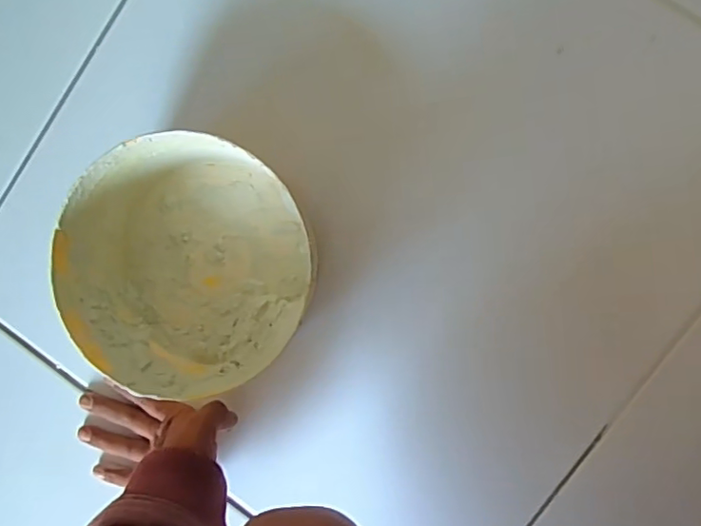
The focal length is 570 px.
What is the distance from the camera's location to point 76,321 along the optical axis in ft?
1.226

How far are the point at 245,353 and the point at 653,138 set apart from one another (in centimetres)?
34.8

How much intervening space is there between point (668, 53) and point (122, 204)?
1.359ft

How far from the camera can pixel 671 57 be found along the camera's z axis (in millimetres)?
435

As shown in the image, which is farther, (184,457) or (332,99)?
(332,99)

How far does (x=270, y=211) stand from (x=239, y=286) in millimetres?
65

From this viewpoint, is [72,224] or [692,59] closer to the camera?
[72,224]

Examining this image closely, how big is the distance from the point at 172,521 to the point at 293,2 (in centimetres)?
39.1

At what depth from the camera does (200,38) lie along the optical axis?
45.9 centimetres

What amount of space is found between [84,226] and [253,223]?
124 mm

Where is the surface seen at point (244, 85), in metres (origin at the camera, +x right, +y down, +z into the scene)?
(-0.084, -0.140, 0.446)

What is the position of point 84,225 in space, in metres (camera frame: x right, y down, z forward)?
(-0.188, -0.026, 0.391)

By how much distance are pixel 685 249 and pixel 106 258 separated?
1.457 ft

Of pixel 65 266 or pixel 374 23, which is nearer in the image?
pixel 65 266

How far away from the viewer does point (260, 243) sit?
1.462 ft

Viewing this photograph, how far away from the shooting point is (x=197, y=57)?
45.5cm

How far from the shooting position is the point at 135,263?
1.493 ft

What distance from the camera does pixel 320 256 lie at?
458mm

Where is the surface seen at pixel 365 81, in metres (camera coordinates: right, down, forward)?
(0.011, -0.144, 0.458)

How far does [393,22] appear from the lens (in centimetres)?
45.4

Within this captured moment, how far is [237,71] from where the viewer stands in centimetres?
44.9
